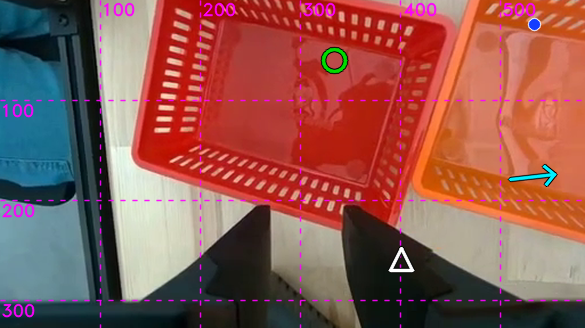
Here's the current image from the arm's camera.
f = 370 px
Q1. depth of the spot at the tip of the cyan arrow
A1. 8.8 in

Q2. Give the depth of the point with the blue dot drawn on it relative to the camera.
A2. 8.2 in

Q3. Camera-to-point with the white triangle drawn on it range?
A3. 2.9 in

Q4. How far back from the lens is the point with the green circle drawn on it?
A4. 9.4 in

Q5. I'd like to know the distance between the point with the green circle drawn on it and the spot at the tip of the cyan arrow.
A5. 5.8 in

